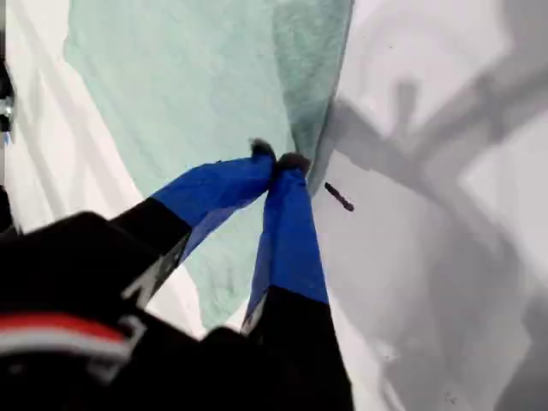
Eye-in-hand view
What depth would a depth sensor at the camera report for the surface at x=367, y=33?
approx. 14.9 centimeters
Nearer to camera: the surface at x=335, y=235, or the surface at x=443, y=22?
the surface at x=443, y=22
Depth order question: does the surface at x=374, y=101 come after the surface at x=546, y=344 going away from the camera?
yes
Give an estimate of the distance between the surface at x=443, y=22 and the surface at x=335, y=235.
approx. 8.8 centimeters
Please report the distance between the lens and the surface at x=398, y=153.
approx. 14.9 centimeters
Tell me how far into the scene the surface at x=394, y=102 sits, measured from the camera.
approx. 14.6 centimeters
